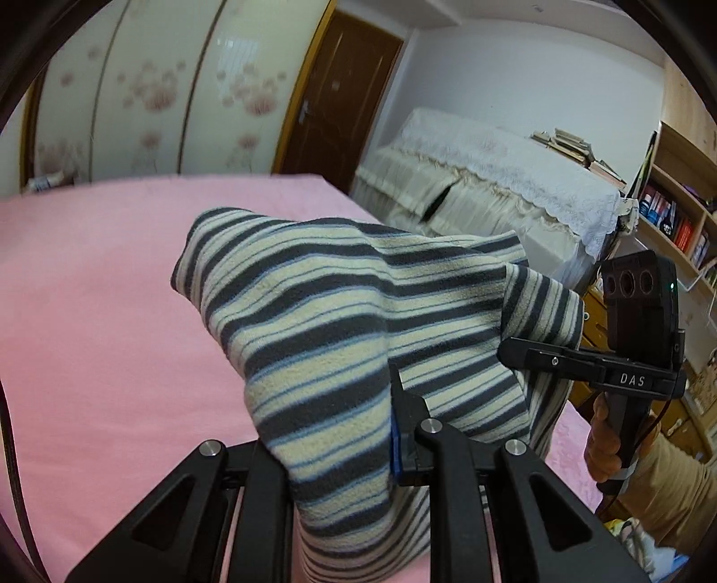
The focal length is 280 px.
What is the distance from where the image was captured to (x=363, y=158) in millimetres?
2778

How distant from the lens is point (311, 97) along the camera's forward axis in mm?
2054

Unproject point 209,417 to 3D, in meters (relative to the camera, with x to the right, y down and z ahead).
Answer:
(-0.206, 0.159, 0.323)

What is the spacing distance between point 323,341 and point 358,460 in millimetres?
41

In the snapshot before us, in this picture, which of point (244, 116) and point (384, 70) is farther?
point (384, 70)

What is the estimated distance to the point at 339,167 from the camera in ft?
8.989

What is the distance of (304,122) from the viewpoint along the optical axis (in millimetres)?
2204

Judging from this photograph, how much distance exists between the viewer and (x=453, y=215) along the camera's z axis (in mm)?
1252

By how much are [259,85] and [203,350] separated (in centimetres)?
183.1

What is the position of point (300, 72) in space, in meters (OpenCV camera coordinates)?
(-0.392, -1.599, 1.384)

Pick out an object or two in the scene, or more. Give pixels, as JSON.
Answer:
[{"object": "pink bed", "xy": [90, 314]}]

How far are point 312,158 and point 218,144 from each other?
1.216 meters

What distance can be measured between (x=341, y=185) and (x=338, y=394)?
10.248ft

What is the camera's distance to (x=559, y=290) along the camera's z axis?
0.493 ft

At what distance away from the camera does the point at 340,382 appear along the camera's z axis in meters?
0.084

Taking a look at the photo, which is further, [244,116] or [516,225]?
[244,116]

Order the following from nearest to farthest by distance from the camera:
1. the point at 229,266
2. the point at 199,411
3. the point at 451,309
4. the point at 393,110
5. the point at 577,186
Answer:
the point at 229,266 → the point at 451,309 → the point at 199,411 → the point at 577,186 → the point at 393,110

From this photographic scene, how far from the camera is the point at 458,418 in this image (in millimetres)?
125
